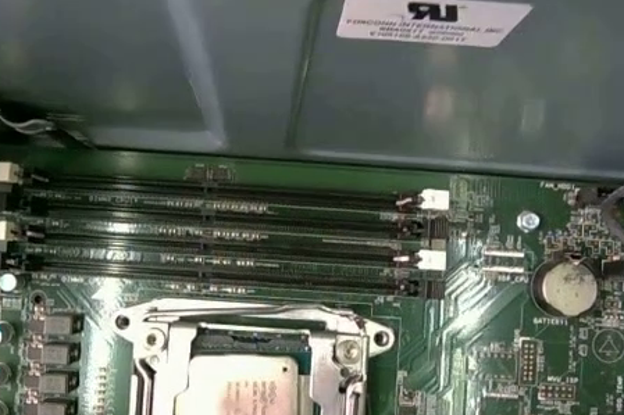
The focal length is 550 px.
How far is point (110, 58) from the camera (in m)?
0.130
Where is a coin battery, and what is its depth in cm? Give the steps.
Position in the image: (560, 285)
Edge pixels: (530, 287), (599, 287)
Span in pixels = 599 - 530 = 69 px
Real span ~ 2.4 cm
Distance from the camera = focal length * real span / span in pixels = 550 * 2.4 / 69 = 19.1 cm
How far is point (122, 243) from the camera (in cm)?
20.1
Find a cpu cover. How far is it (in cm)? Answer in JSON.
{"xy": [146, 382], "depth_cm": 19.4}
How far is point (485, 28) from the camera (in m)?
0.095
